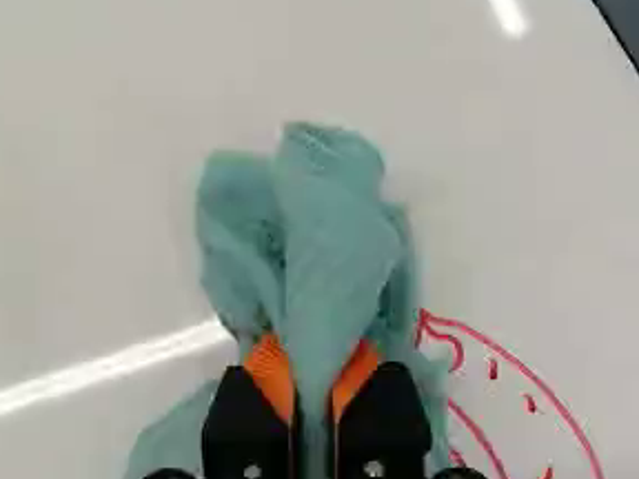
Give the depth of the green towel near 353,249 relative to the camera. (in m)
0.174 meters
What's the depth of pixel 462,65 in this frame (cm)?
25.0 centimeters
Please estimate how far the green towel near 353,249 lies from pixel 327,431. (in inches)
2.3 inches
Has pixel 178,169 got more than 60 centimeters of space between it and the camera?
No
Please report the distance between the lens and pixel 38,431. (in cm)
21.8 centimeters
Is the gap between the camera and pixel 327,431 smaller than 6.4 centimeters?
No
